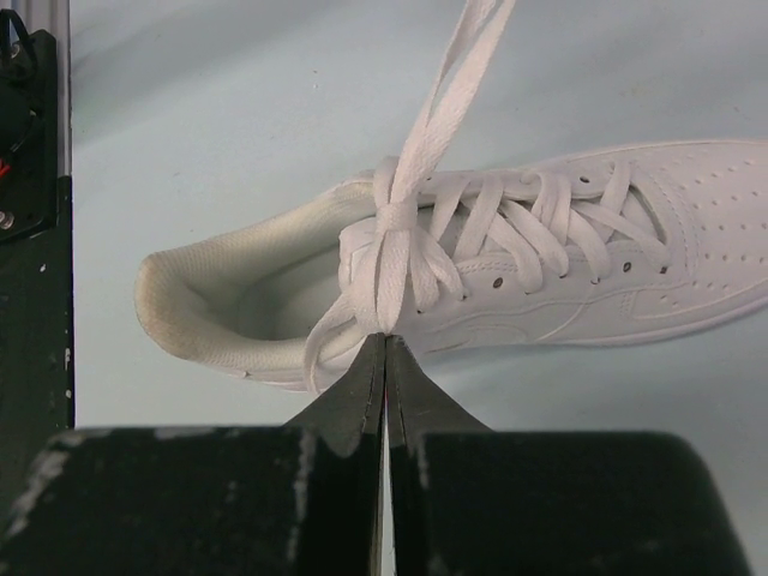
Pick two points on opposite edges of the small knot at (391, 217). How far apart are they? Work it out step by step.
Actual span ≈ 1.3 cm
Edges: (375, 219), (417, 214)
Apparent span = √((417 - 375)² + (219 - 214)²) = 42 px
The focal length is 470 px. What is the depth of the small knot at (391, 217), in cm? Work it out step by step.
Depth = focal length · actual span / apparent span = 470 · 1.3 / 42 = 14.5 cm
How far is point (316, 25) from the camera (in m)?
0.341
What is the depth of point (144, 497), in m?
0.032
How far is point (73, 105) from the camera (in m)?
0.396
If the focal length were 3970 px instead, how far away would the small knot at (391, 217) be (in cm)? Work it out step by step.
Depth = focal length · actual span / apparent span = 3970 · 1.3 / 42 = 122.9 cm
